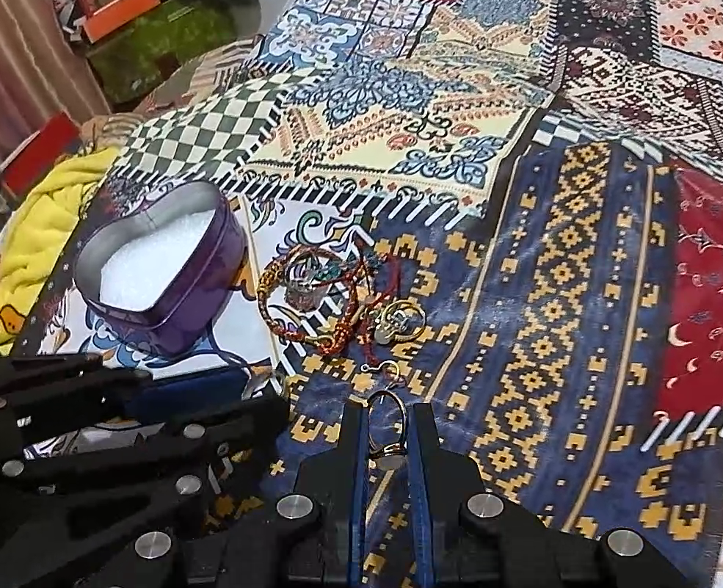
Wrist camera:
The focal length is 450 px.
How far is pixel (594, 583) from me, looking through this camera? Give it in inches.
The distance between the lens and pixel (594, 583) is 2.3in.

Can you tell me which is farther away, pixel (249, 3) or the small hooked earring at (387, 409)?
Between the small hooked earring at (387, 409) and pixel (249, 3), the one that lies farther from the camera is pixel (249, 3).

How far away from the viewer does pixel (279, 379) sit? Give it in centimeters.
Pixel (279, 379) is at a depth of 19.5cm.

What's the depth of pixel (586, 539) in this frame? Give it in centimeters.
Along the camera's viewing axis, pixel (586, 539) is 6.5cm out.

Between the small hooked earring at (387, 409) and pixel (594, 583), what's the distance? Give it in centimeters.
Measured in 3D, the distance from the small hooked earring at (387, 409) to pixel (594, 583) is 11.8cm.

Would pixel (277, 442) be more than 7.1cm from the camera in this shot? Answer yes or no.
yes

